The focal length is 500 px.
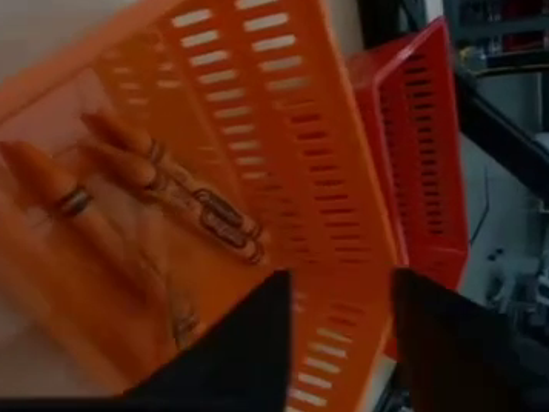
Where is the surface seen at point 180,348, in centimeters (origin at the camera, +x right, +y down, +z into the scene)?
(-3.2, 4.9, 17.5)

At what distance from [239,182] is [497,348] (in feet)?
0.481

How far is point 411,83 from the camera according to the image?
286 millimetres

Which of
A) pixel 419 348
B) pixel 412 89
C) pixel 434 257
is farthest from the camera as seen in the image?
pixel 434 257

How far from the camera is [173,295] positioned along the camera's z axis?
171mm

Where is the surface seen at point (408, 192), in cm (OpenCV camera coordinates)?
(8.8, -0.9, 32.2)

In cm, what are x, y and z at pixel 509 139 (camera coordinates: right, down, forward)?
(15.2, -4.3, 31.3)

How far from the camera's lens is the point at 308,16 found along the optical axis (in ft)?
0.505

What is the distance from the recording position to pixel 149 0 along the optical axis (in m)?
0.097

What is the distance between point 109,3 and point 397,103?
0.189m

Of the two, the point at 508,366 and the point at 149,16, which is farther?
the point at 149,16

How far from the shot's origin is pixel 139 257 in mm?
159

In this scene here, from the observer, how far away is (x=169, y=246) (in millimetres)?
173

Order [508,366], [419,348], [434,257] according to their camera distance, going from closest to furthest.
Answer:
1. [508,366]
2. [419,348]
3. [434,257]

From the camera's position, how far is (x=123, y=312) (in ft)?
0.522

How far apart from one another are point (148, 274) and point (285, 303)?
3.54 inches

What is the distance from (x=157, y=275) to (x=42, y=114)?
0.061 meters

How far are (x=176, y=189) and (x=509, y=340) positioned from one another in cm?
12.3

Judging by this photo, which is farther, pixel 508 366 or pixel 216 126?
pixel 216 126

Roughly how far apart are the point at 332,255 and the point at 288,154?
0.174ft

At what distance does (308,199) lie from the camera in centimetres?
20.5

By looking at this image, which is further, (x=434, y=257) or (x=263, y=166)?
(x=434, y=257)

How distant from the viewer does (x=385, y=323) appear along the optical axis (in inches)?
8.10
